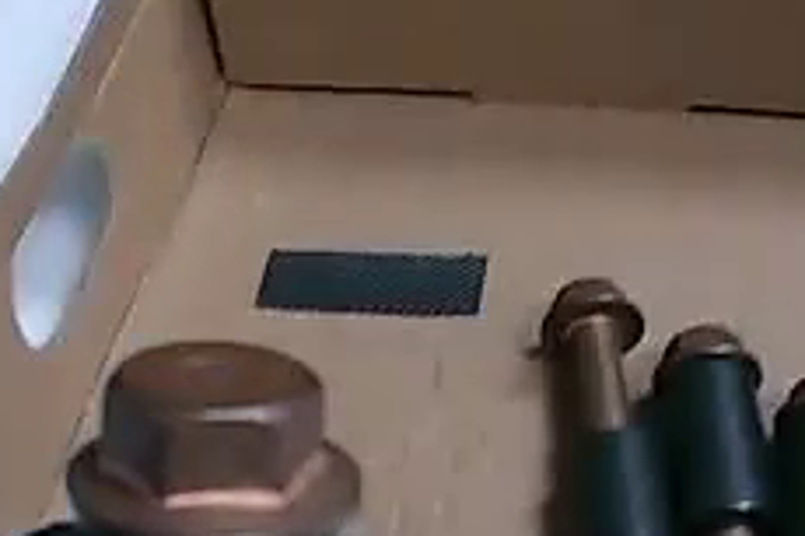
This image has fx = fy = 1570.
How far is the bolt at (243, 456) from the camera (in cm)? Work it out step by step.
Physical span ≈ 2.1 cm
Opposite edges: (101, 409), (360, 495)
Apparent span = √((360 - 101)² + (495 - 409)²) = 273 px
Distance = focal length × physical span / apparent span = 1570 × 2.1 / 273 = 12.1 cm
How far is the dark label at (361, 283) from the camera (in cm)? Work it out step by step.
Physical span ≈ 5.0 cm
Opposite edges: (260, 283), (481, 283)
Apparent span = 481 - 260 = 221 px
Distance = focal length × physical span / apparent span = 1570 × 5.0 / 221 = 35.5 cm
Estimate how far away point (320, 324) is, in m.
0.348
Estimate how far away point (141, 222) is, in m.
0.359
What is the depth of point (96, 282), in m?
0.341
